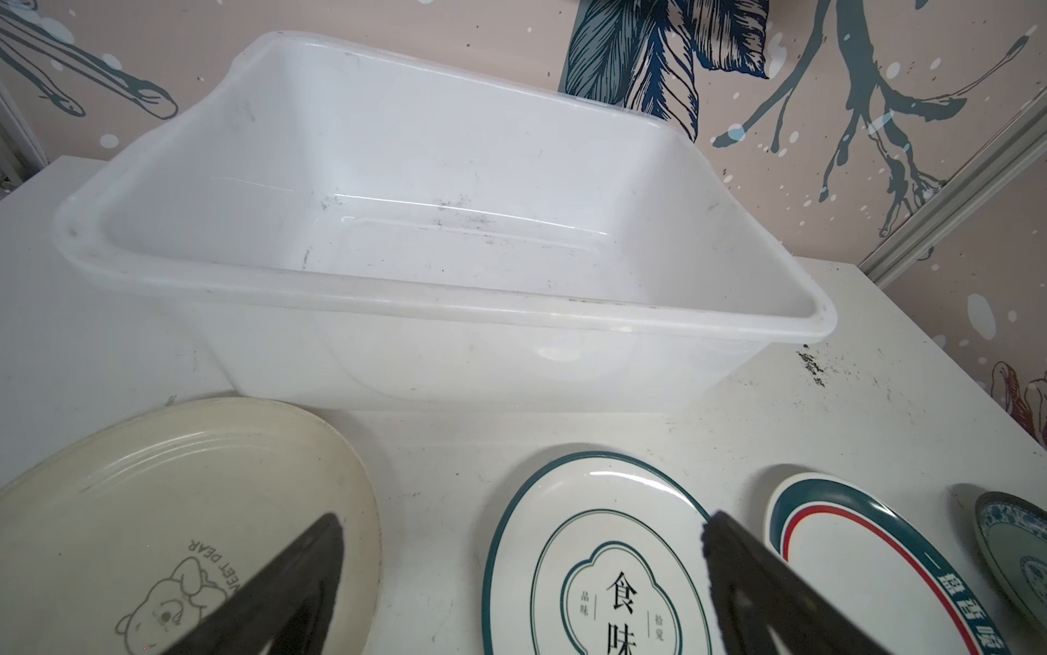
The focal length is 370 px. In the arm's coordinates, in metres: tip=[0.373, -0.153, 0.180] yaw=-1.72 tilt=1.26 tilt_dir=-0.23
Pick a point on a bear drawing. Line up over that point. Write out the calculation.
Bear drawing: at (167, 614)
Where the gripper would land: (447, 634)
Gap right in the picture ≈ -0.141 m
Gap up in the picture ≈ 0.005 m
Picture right, in the arm's axes = (cos(yaw), sin(yaw)) = (cos(-1.72), sin(-1.72)) = (-0.149, -0.989)
Picture up, in the arm's axes = (-sin(yaw), cos(yaw)) = (0.989, -0.149)
Move = gap right × picture right + gap up × picture up = -0.141 × (-0.149, -0.989) + 0.005 × (0.989, -0.149) = (0.026, 0.139) m
New position = tip + move = (0.373, -0.153) + (0.026, 0.139) = (0.399, -0.014) m
Distance to move = √(0.026² + 0.139²) = 0.141 m
Lined up to begin with (within 0.02 m)? 0.141 ≥ 0.02, so no
